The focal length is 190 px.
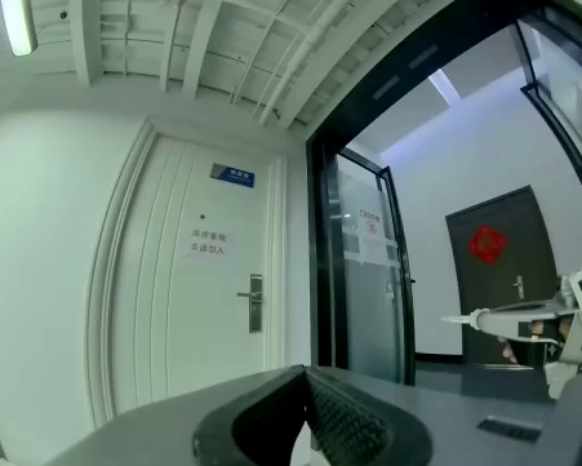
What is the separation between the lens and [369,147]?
4.694 m

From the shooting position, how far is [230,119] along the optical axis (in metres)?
1.528

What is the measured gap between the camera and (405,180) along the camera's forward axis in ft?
13.704

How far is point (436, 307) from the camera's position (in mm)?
2941

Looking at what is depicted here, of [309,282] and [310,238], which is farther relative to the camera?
[310,238]

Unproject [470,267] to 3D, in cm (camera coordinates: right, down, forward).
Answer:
(323.1, 50.9, 266.5)

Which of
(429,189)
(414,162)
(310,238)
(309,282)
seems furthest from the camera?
(414,162)

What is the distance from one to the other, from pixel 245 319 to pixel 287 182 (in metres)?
1.046

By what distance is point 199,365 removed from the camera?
31.42 inches

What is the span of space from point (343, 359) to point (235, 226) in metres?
1.052

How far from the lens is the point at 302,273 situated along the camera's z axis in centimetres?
127.7

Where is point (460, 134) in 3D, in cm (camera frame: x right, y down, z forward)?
(353.2, -228.2, 321.0)

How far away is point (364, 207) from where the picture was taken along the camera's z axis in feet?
5.326

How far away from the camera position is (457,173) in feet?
10.483

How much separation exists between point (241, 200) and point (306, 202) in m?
0.514

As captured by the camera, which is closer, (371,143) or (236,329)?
(236,329)

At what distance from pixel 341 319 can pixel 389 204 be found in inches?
53.60

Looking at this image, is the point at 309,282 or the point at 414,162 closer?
the point at 309,282

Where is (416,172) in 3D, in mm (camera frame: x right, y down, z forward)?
(2840, -1496, 3992)

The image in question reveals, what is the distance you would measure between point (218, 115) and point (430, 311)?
4.377 meters

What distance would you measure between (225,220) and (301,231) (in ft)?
1.747

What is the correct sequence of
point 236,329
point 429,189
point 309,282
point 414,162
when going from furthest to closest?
point 414,162 → point 429,189 → point 309,282 → point 236,329

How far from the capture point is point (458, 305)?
2616 millimetres
